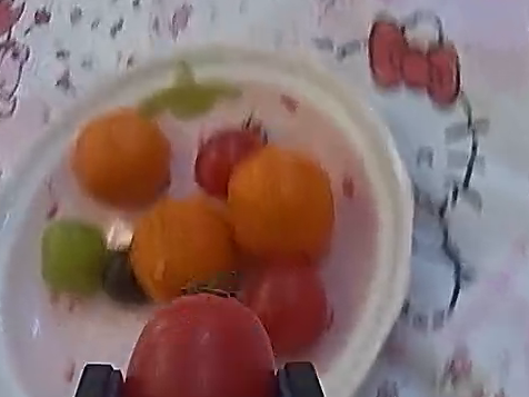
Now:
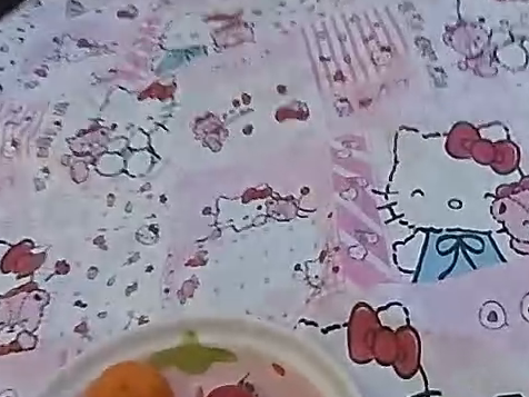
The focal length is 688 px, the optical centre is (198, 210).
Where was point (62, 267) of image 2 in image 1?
[42, 16]
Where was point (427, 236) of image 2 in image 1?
out of view
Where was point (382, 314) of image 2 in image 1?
[410, 29]
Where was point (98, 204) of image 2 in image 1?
out of view
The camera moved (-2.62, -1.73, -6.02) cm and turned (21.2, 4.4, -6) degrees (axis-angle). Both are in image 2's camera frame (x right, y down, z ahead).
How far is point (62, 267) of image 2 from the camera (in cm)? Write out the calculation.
Match in image 1: (42, 16)
Lens distortion: too large to triangulate
Estimated depth ≈ 46.1 cm
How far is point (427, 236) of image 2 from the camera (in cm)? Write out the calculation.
Match in image 1: out of view, so can't triangulate
Estimated depth ≈ 37.2 cm
